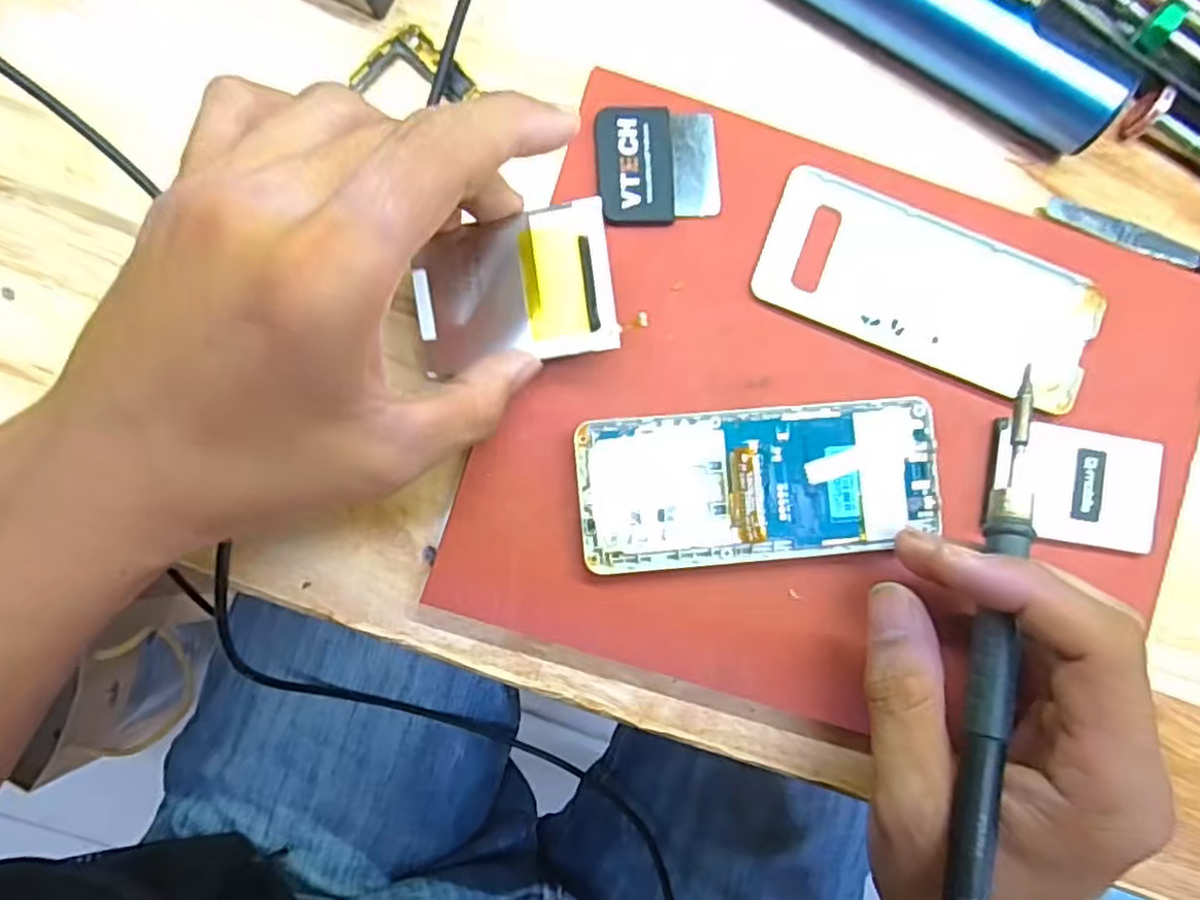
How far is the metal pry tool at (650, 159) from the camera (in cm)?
24.0
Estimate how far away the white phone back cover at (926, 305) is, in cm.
24.8
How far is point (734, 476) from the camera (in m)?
0.24
